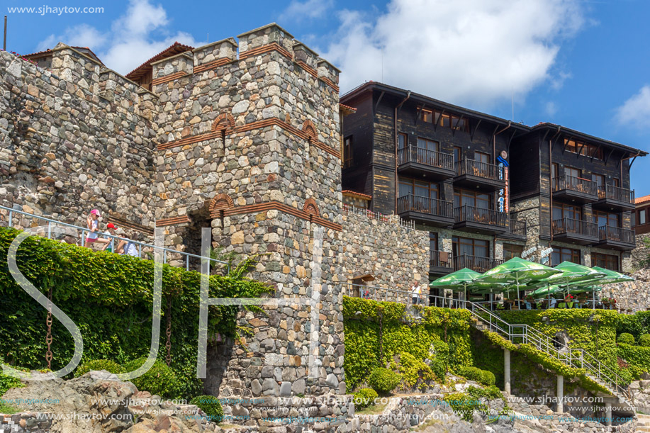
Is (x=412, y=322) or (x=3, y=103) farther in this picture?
(x=412, y=322)

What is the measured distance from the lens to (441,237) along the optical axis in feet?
118

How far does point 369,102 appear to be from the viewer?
3481 cm

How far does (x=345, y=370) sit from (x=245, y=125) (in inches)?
321

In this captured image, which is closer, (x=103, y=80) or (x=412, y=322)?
(x=103, y=80)

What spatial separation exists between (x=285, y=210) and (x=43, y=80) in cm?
676

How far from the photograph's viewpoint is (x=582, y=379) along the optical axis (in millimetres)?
25906

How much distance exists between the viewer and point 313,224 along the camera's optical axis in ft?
58.6

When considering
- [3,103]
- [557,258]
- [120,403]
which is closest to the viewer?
[120,403]

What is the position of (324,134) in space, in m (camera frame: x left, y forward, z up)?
(0.02, 18.97, 2.36)

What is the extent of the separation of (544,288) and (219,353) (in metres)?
19.3

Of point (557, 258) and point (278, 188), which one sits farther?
point (557, 258)

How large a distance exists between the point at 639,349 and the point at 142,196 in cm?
2331

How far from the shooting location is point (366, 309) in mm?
21250

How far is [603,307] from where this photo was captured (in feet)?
102

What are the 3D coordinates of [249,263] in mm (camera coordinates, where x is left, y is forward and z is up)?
(1901, 16562, -1191)

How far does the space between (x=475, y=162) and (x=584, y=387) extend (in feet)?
50.8

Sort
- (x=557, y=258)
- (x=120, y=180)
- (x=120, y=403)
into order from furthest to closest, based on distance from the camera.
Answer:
(x=557, y=258), (x=120, y=180), (x=120, y=403)

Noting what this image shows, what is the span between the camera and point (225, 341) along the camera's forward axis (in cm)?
1645

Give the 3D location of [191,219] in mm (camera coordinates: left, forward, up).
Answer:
(3682, 18156, -78)

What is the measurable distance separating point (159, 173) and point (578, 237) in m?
30.3

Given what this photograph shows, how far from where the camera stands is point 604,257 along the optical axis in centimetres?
4403

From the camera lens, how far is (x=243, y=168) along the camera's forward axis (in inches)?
677
